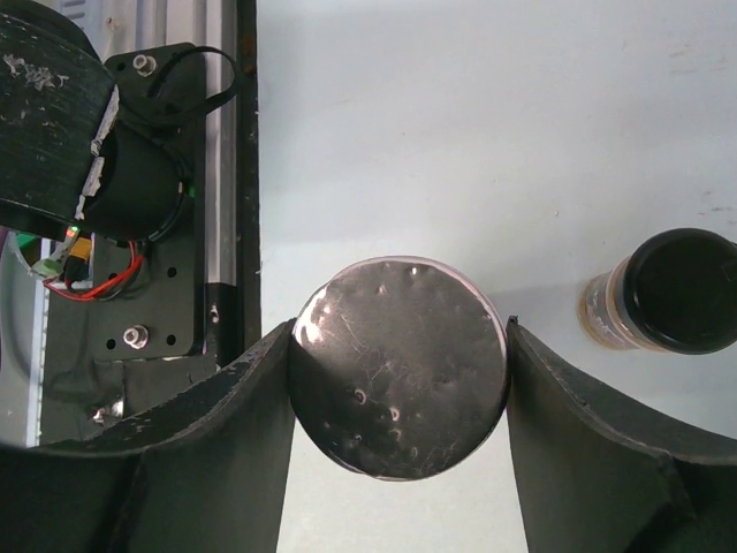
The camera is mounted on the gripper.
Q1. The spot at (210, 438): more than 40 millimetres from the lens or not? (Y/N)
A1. Y

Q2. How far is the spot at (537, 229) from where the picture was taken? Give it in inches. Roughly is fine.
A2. It's roughly 10 inches from the lens.

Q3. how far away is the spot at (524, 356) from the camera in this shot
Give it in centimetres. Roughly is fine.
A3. Estimated at 11 centimetres.

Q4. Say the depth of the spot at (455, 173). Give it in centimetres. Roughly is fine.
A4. Approximately 28 centimetres.

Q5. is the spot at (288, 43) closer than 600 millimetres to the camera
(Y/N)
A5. Y

